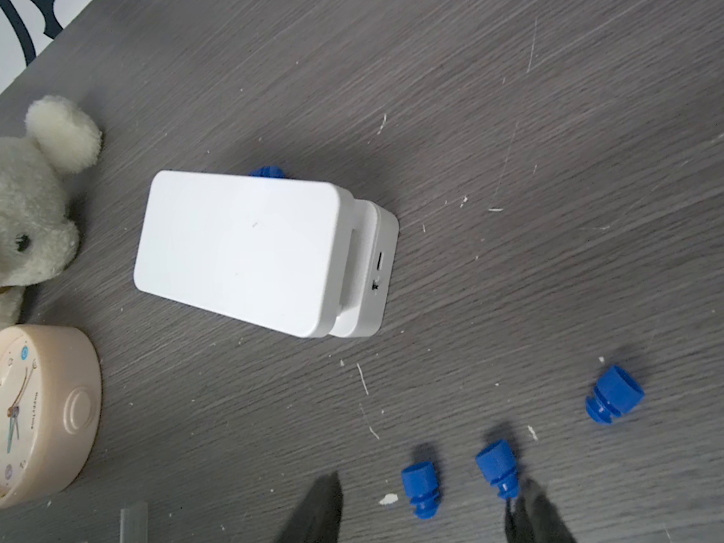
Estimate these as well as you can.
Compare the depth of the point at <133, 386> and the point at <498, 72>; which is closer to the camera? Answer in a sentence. The point at <498, 72> is the nearer one.
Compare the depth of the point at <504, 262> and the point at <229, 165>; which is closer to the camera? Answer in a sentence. The point at <504, 262> is the nearer one.
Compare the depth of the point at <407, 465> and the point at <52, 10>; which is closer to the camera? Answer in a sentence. The point at <407, 465> is the nearer one.
